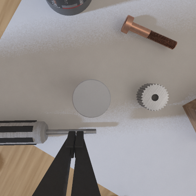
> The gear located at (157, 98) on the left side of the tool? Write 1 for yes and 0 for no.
0
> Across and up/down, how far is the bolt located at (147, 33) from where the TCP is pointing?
6.4 centimetres right, 8.3 centimetres up
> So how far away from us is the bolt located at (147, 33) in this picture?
14.4 centimetres
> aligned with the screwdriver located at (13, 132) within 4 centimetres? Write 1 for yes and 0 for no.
0
